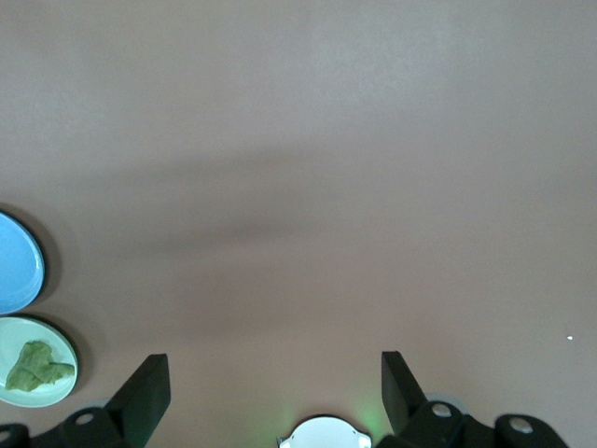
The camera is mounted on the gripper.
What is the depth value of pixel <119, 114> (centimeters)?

55.1cm

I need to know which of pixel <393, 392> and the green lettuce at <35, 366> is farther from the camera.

the green lettuce at <35, 366>

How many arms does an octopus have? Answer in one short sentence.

An octopus has eight arms.

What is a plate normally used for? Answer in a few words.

Serving or holding food

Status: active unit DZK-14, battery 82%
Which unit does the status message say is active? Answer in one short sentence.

The active unit is DZK-14.

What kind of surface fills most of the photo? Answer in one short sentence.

Most of the photo shows a plain, smooth, greyish-beige surface.

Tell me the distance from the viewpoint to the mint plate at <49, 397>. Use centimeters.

68.3cm

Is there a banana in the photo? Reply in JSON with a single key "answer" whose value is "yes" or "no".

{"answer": "no"}

